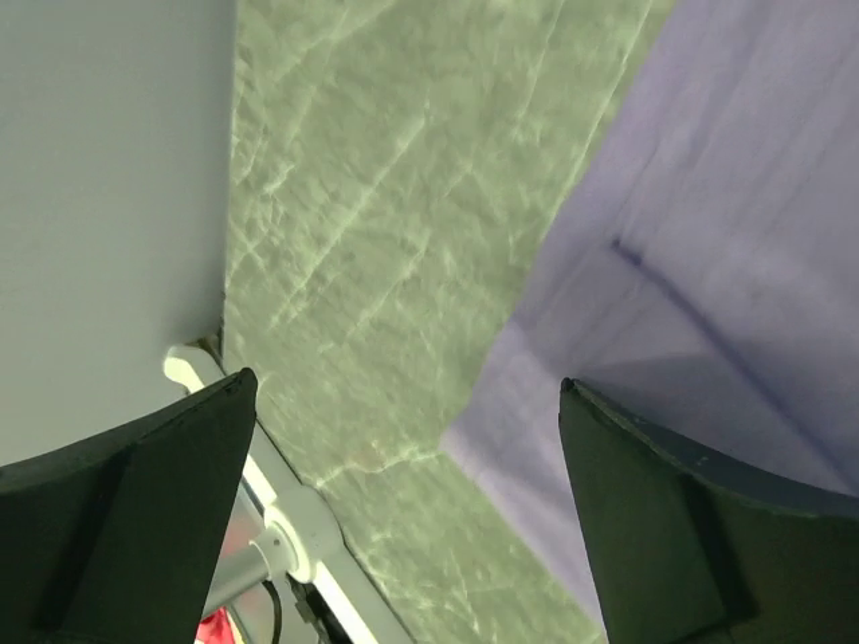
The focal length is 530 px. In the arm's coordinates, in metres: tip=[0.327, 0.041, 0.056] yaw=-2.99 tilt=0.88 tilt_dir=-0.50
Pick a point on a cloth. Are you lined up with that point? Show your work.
Cloth: pixel (693, 287)
Where the gripper would land if it went straight down: (503, 340)
Error right in the picture ≈ 0.057 m
Error up in the picture ≈ 0.033 m
Picture right, in the arm's axes = (cos(yaw), sin(yaw)) = (cos(-2.99), sin(-2.99)) = (-0.989, -0.151)
Picture up, in the arm's axes = (-sin(yaw), cos(yaw)) = (0.151, -0.989)
Move = error right × picture right + error up × picture up = 0.057 × (-0.989, -0.151) + 0.033 × (0.151, -0.989) = (-0.051, -0.041) m
Goal = tip + move = (0.327, 0.041) + (-0.051, -0.041) = (0.276, 0.000) m
Distance to move = √((-0.051)² + (-0.041)²) = 0.065 m
Lined up (within 0.02 m)? 0.065 ≥ 0.02, so no
